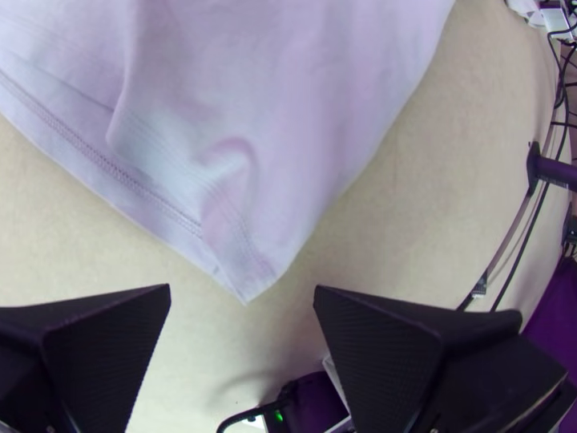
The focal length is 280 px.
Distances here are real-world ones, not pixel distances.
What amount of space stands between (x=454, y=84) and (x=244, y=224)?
0.180m

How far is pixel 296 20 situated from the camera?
0.114 meters

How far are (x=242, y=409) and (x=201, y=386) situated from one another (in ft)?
0.160

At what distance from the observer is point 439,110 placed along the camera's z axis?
0.160m

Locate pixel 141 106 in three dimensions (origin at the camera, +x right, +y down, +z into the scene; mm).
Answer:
(-64, -50, 104)

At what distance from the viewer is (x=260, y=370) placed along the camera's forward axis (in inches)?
6.77

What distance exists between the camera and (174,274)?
0.132m

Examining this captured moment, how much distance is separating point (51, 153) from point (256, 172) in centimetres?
10.3

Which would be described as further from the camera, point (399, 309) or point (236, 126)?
point (236, 126)

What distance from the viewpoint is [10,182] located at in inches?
3.43

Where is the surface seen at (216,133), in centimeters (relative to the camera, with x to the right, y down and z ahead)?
(-3.1, -3.8, 11.8)

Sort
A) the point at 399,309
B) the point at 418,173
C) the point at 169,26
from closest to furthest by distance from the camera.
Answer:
the point at 399,309 → the point at 169,26 → the point at 418,173

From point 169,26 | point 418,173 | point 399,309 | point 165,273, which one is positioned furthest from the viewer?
point 418,173

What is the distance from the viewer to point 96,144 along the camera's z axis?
0.101 metres

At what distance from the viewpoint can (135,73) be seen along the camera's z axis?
9.8 cm

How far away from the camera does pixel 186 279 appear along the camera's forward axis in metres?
0.135

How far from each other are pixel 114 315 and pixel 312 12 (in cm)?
15.5

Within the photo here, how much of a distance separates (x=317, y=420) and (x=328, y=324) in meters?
0.104

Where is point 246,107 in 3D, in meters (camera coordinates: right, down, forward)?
(-0.018, -0.050, 0.120)

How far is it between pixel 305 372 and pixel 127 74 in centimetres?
22.2

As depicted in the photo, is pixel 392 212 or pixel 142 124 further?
pixel 392 212

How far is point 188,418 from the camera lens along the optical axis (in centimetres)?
16.9
